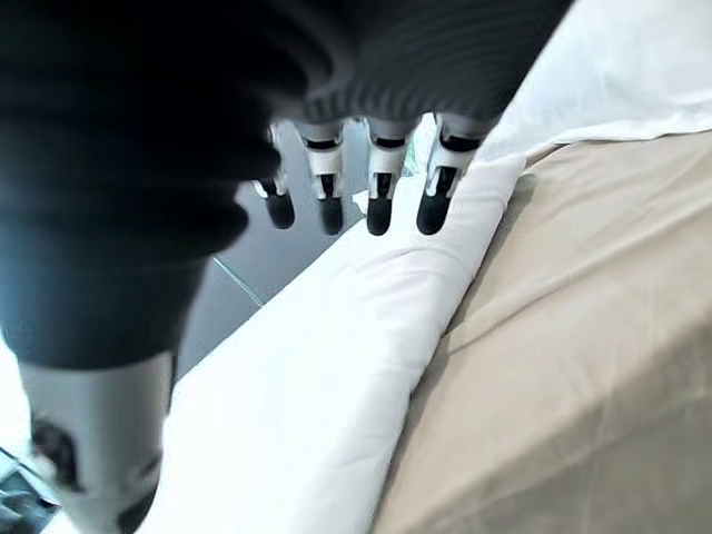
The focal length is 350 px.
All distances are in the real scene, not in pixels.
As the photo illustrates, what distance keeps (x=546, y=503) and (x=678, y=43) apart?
0.340 m

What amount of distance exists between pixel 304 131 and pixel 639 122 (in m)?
0.357

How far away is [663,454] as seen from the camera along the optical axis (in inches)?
5.84

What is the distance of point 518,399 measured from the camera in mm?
193

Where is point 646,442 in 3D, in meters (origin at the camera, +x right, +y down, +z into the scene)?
(0.135, 0.070, 0.154)

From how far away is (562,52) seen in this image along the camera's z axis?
1.218 feet

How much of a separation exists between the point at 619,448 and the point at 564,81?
394 millimetres

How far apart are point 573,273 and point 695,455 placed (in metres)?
0.120

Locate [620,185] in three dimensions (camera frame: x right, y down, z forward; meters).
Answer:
(0.216, -0.076, 0.271)

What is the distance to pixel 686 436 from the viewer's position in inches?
5.80

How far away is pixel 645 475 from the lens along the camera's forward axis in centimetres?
14.8

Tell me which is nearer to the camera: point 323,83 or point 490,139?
point 323,83

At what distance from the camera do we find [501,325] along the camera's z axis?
239 mm

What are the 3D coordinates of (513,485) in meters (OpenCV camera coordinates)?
(0.086, 0.099, 0.173)

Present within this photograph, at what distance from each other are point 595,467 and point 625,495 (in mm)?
14

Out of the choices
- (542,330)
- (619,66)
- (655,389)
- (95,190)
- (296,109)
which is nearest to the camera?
(95,190)

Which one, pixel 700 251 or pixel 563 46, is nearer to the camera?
pixel 700 251

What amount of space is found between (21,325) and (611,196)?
34.1 centimetres

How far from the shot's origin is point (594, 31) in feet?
1.064

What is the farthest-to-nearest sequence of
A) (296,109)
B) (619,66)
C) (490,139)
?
1. (490,139)
2. (619,66)
3. (296,109)

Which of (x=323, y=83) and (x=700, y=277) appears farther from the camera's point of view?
(x=700, y=277)

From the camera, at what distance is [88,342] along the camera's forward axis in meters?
0.050

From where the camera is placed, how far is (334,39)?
5.4cm
